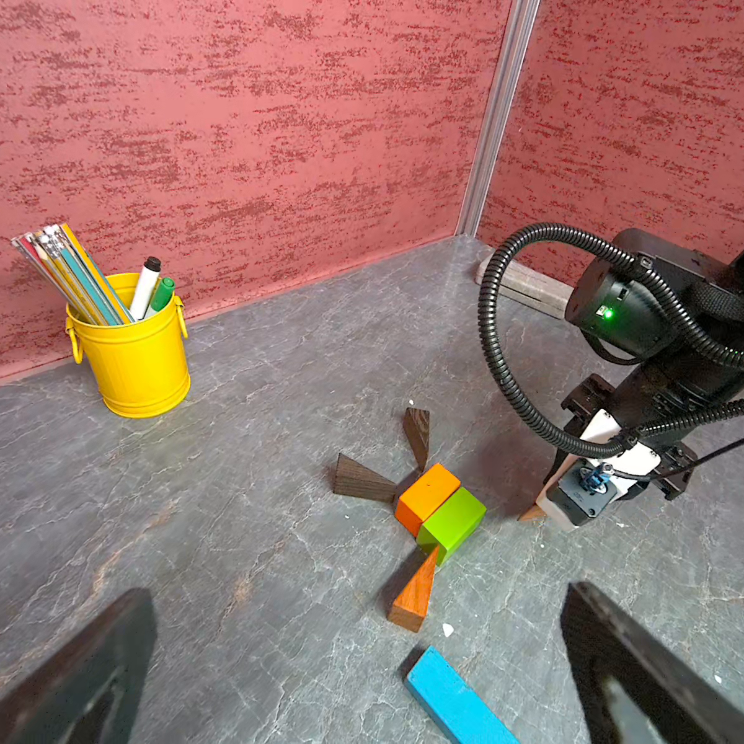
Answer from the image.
- Compute the distance along the gripper's forward axis from the finger tips to the orange block @ column 427, row 494. Give it in centimetres.
- 23.7 centimeters
- Moving forward 20 centimeters along where it's aimed, does the hand stay short of the green marker @ column 162, row 296?
- Yes
- What lateral correction lines the TCP up with the green marker @ column 162, row 296 (centimetres)?
- Left 19.8 centimeters
- does the gripper need to shift right to line up with the orange block @ column 427, row 494
- Yes
- How much farther forward along the gripper's pointing direction is the lime-green block @ column 452, row 522 than the fingertips (centimetres)?
- 21.3 centimeters
- Which direction, left or right, aligns the end effector with the lime-green block @ column 452, row 522?
- Right
